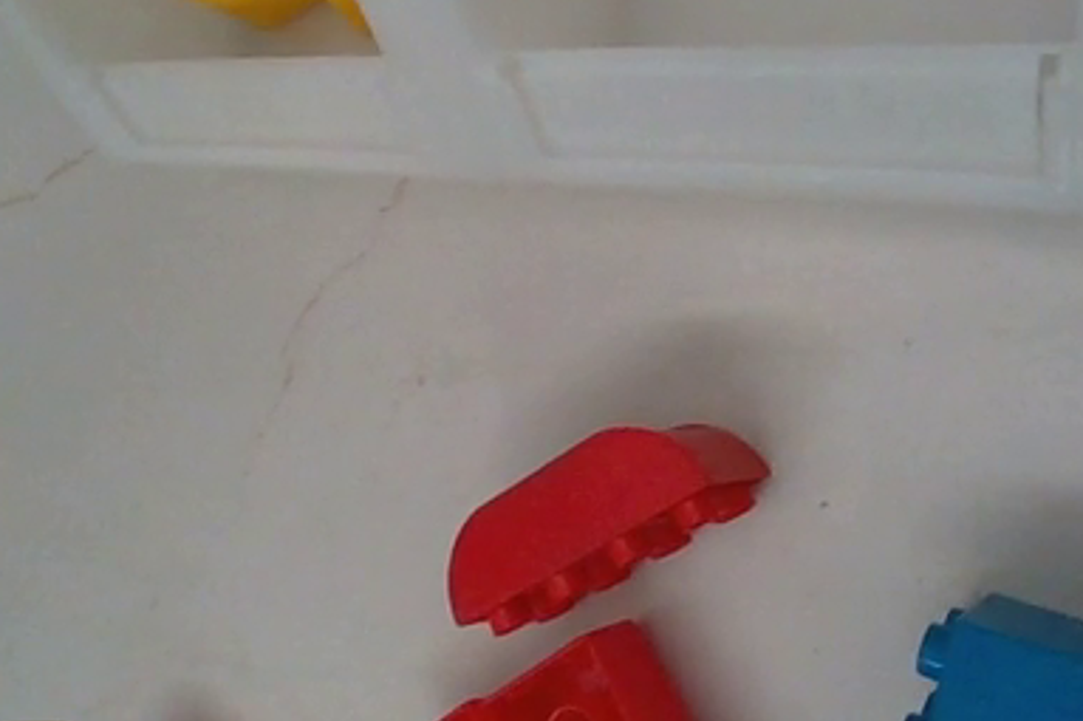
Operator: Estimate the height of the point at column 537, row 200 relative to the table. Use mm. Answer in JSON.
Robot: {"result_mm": 0}
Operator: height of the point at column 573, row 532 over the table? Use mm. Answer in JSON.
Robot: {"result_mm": 32}
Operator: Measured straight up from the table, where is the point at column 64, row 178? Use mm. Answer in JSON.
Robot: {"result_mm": 0}
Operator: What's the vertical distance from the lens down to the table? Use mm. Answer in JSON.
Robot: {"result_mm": 212}
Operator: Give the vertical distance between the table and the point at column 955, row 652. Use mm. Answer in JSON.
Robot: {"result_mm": 33}
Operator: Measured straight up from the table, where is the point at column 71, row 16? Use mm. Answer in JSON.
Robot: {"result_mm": 52}
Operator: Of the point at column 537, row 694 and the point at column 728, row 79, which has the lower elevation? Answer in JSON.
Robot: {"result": "point at column 537, row 694"}
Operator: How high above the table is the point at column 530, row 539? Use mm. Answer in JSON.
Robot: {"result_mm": 32}
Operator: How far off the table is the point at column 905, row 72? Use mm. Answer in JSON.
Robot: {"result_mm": 45}
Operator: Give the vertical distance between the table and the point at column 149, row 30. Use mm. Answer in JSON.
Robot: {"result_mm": 33}
